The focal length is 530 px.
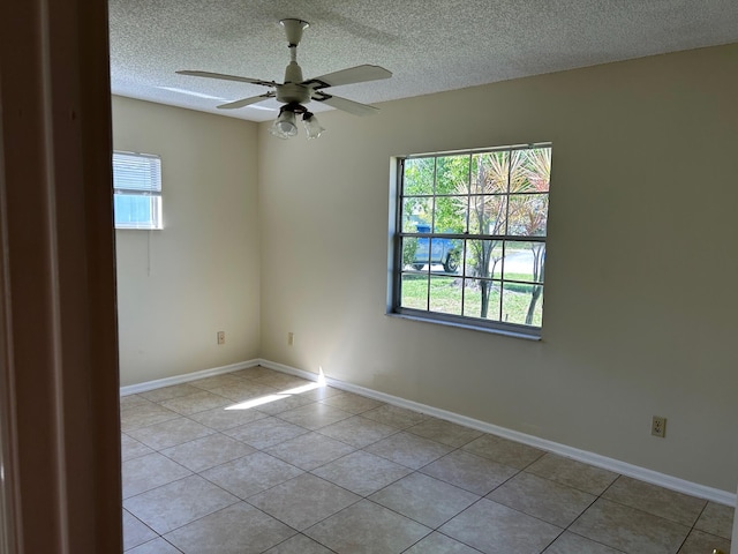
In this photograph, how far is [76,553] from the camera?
0.51 m

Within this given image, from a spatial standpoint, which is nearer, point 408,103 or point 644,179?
point 644,179

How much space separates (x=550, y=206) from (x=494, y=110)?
785mm

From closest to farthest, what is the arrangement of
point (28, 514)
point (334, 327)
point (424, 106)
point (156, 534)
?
point (28, 514) < point (156, 534) < point (424, 106) < point (334, 327)

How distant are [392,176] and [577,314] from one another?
1.78 meters

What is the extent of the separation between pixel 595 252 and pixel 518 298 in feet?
2.12

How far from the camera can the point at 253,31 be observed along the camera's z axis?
275 centimetres

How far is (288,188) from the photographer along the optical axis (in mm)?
5035

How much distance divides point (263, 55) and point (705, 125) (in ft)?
8.24

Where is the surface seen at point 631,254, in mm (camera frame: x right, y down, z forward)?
(1549, -133, 3121)

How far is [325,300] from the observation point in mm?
4824

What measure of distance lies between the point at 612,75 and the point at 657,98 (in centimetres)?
30

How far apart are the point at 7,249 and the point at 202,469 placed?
3051mm

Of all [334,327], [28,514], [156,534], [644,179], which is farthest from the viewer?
[334,327]

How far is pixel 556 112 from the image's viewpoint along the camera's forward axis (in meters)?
3.38

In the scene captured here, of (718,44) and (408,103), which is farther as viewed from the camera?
(408,103)

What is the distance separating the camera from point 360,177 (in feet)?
14.6

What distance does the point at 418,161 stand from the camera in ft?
13.8

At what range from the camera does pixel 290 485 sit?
9.84 ft

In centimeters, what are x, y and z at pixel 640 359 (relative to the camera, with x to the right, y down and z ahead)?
(161, 49, 313)

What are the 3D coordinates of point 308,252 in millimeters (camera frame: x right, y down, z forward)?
(-564, -231, 4922)

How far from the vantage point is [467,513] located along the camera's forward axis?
2.75 meters

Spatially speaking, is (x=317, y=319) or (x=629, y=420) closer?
(x=629, y=420)
